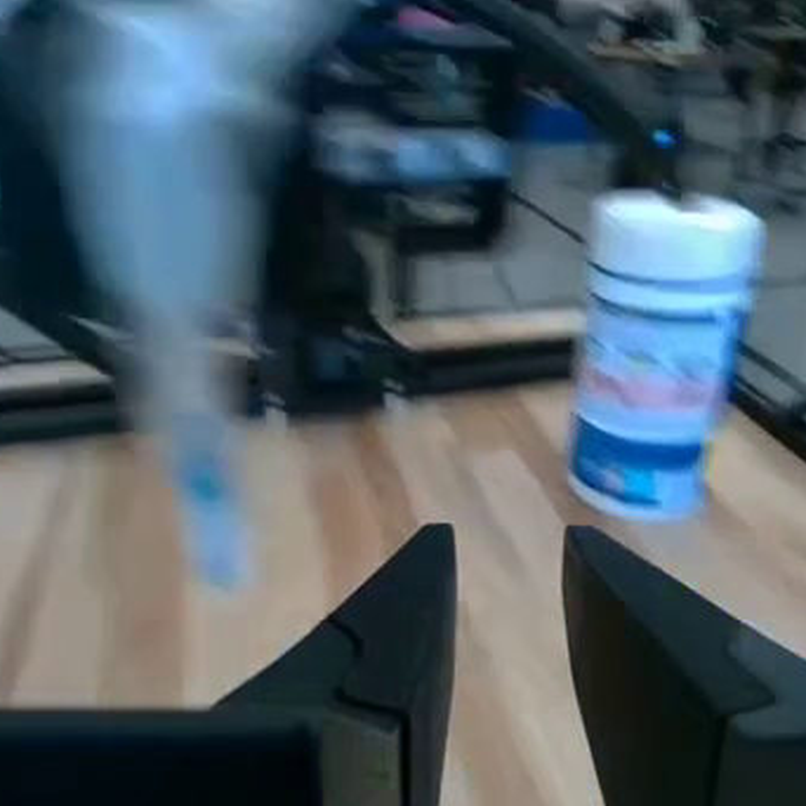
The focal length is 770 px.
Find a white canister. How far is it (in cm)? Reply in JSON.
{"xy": [675, 260], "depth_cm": 46.8}
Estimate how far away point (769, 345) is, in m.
3.077
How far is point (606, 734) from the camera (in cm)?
8.5
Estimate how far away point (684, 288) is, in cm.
47.1
